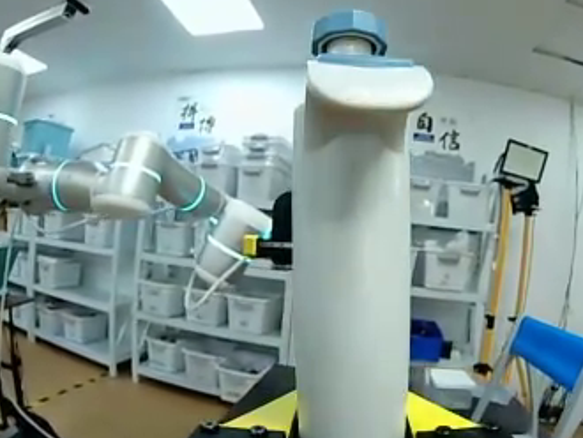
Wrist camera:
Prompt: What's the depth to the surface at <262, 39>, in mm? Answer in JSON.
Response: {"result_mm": 2634}

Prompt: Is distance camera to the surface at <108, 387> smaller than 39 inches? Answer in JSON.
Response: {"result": false}

